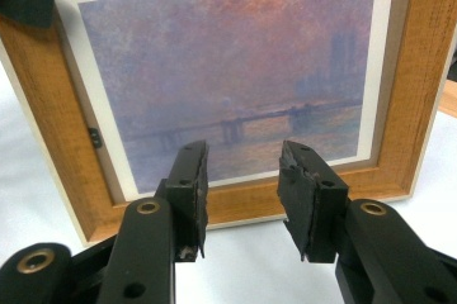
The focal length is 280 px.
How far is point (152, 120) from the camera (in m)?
0.17
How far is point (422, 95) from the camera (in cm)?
16.9
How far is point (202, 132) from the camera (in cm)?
17.5
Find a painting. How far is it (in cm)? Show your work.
Position in the image: (227, 82)
Edge pixels: (108, 96), (362, 96)
Apparent span = 362 - 108 = 254 px
Real span ≈ 15.3 cm
Distance from the camera = focal length · real span / apparent span = 280 · 15.3 / 254 = 16.9 cm
